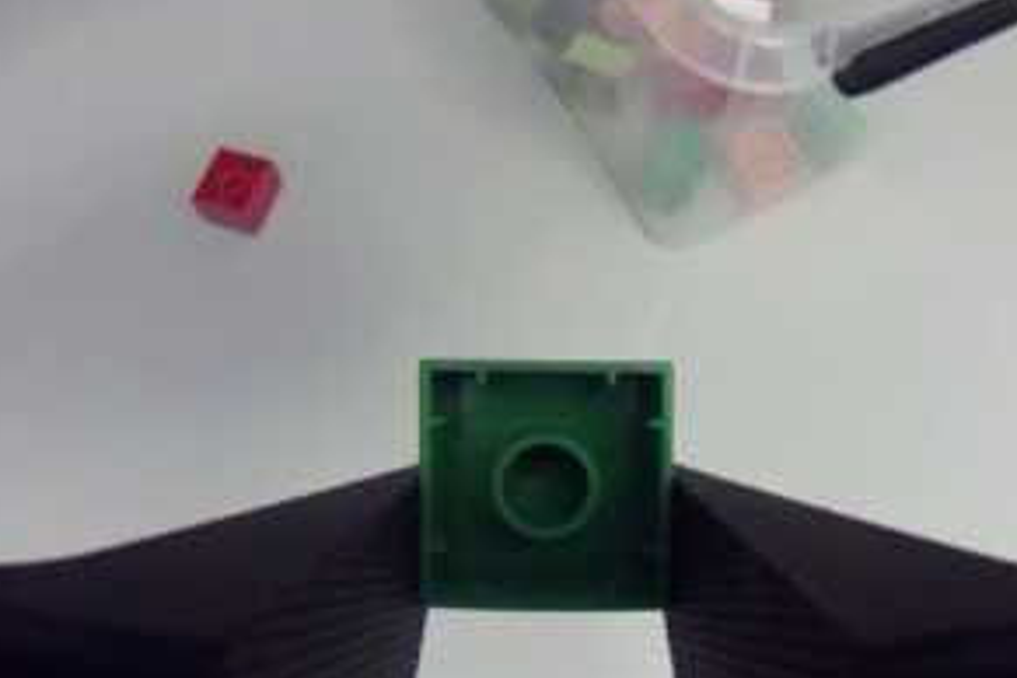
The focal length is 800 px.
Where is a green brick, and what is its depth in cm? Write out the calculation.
Location: (543, 473)
Endpoints: (545, 365), (545, 609)
Span in pixels = 609 - 365 = 244 px
Physical span ≈ 3.2 cm
Distance from the camera = focal length · physical span / span in pixels = 800 · 3.2 / 244 = 10.5 cm
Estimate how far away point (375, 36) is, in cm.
42.1
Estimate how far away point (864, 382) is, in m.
0.345
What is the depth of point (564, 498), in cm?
10.0
